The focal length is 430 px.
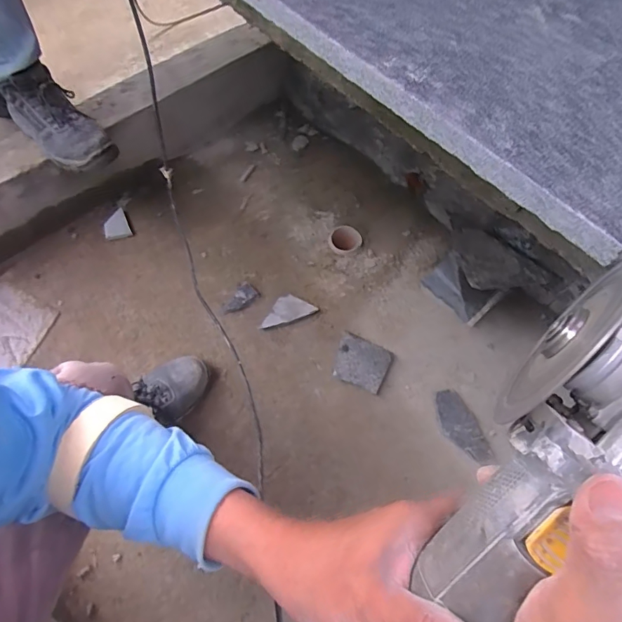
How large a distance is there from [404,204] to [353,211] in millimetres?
136

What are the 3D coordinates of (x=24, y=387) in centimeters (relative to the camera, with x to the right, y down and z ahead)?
(-20.4, 5.5, 30.9)

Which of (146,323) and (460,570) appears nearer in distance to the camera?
(460,570)

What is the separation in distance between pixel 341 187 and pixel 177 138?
483 mm

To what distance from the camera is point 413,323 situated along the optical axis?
3.354 ft

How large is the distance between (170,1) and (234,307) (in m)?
1.25

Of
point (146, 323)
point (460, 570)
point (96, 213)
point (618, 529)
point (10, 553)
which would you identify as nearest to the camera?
point (618, 529)

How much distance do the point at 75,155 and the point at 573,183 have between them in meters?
0.92

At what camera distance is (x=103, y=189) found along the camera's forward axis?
112.9 cm

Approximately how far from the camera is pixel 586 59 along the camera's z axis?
27.4cm

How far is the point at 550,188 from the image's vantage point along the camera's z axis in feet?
0.74

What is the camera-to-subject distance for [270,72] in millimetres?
1109

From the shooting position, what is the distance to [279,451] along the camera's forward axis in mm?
891

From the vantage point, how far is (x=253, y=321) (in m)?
1.01

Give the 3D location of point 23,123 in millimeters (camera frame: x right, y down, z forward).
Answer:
(-618, -402, 929)

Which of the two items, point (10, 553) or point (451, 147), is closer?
point (451, 147)

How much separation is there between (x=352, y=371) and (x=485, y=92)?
73.1 centimetres

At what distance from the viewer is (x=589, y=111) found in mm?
253

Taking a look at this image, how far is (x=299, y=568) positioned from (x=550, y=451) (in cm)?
14.5

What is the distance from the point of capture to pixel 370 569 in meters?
0.22

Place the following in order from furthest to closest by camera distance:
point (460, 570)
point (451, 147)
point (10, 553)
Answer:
point (10, 553), point (451, 147), point (460, 570)

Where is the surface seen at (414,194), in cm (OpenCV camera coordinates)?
(26.9, -30.4, 112.3)

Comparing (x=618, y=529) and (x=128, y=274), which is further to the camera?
(x=128, y=274)
